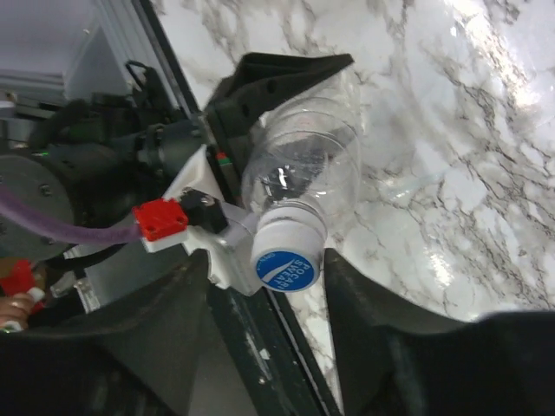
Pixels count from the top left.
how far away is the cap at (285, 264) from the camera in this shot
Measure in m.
0.133m.
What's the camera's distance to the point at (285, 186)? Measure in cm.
16.7cm.
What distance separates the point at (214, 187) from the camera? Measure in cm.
19.9cm.
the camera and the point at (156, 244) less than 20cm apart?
Yep.
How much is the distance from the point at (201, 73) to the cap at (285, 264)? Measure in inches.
17.0in.
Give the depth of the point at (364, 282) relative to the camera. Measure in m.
0.100m.
